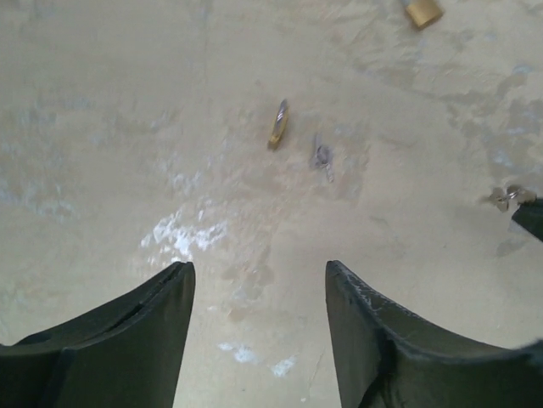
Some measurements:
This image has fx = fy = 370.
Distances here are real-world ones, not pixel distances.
distance between the point at (454, 88) and the point at (265, 55): 19.8 centimeters.
depth to the point at (274, 329): 33.3 centimeters.
depth reading for the point at (265, 55): 36.7 centimeters.
the point at (473, 29) z-depth: 38.3 centimeters.
depth to the point at (69, 204): 33.9 centimeters.
